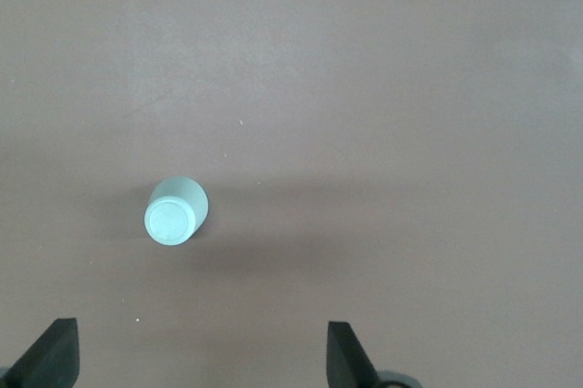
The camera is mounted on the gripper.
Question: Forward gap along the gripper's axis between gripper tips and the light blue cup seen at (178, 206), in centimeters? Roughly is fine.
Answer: About 29 cm along the axis.

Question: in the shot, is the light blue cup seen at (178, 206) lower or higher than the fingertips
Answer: In the shot, the light blue cup seen at (178, 206) appears higher than the fingertips.

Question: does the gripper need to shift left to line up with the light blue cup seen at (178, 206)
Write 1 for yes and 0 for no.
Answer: 1

